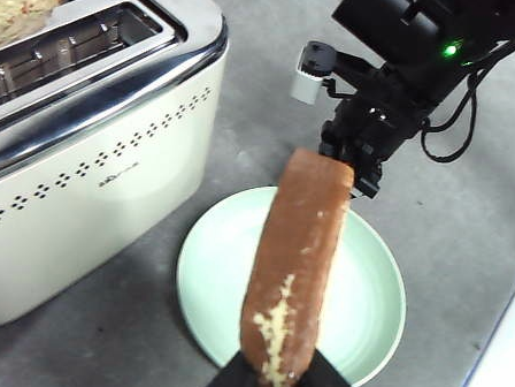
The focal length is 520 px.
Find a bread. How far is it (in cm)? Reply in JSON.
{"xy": [284, 297], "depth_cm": 9.7}
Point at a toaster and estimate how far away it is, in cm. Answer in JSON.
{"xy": [52, 146], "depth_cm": 28.1}
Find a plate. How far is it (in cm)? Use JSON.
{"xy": [363, 315], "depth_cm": 47.8}
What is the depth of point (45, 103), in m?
0.290
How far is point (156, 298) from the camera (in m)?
0.439
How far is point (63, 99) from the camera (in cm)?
29.3
